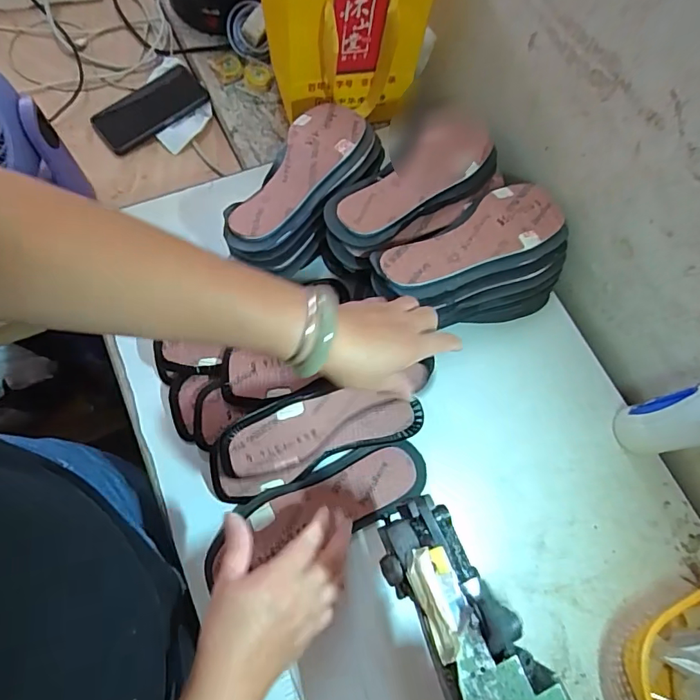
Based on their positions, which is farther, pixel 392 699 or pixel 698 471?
pixel 698 471

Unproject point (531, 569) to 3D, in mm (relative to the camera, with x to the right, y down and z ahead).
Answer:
(185, 224, 493)

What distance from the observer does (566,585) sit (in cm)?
48.9

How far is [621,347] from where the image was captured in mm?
558

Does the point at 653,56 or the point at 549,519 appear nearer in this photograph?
the point at 653,56

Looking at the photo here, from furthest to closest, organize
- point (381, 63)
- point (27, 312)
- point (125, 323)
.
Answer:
point (381, 63), point (125, 323), point (27, 312)

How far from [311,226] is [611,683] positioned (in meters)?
0.552

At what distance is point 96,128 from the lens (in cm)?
68.1

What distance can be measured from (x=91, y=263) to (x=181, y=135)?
1.659ft

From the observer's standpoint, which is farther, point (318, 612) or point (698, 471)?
point (698, 471)

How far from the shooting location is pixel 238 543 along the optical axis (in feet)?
1.283

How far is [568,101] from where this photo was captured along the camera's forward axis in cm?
50.7

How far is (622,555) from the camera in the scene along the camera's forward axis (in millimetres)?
503

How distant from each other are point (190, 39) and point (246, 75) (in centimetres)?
13.1

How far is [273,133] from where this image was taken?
0.690m

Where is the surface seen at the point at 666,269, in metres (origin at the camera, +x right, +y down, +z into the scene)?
(0.311, -0.079, 0.473)

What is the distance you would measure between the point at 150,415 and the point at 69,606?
0.190m

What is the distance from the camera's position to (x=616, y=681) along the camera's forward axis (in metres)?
0.461

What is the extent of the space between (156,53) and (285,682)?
0.845 m

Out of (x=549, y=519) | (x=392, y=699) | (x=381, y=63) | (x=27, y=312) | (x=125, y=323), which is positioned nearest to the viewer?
(x=27, y=312)

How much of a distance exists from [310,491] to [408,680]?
0.198m

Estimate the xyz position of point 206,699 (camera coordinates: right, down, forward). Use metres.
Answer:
(-0.095, 0.230, 0.318)

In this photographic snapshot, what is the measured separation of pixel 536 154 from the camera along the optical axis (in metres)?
0.576
